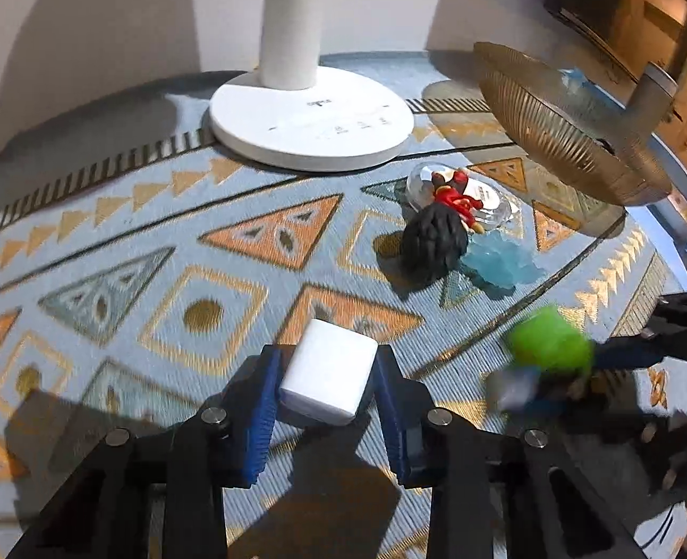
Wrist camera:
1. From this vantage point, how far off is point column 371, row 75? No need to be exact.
About 30 cm from the camera.
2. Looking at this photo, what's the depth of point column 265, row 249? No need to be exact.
The depth is 16 cm.
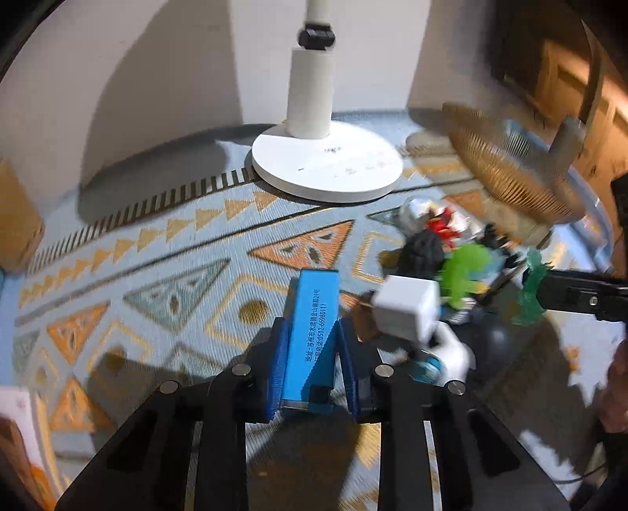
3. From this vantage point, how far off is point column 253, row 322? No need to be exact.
About 13 cm from the camera.
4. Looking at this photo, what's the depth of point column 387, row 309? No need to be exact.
The depth is 12 cm.
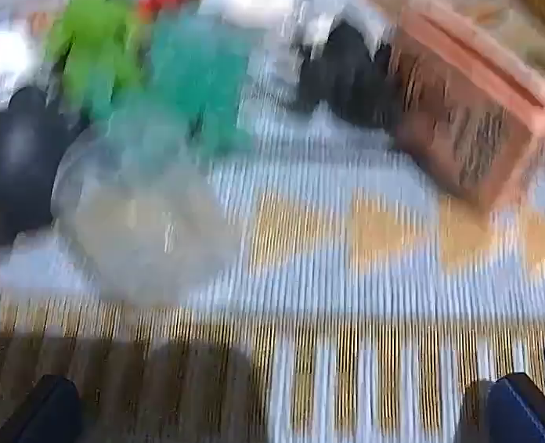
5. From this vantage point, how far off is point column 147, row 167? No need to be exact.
About 14 cm from the camera.
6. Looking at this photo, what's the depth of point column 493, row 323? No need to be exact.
The depth is 11 cm.
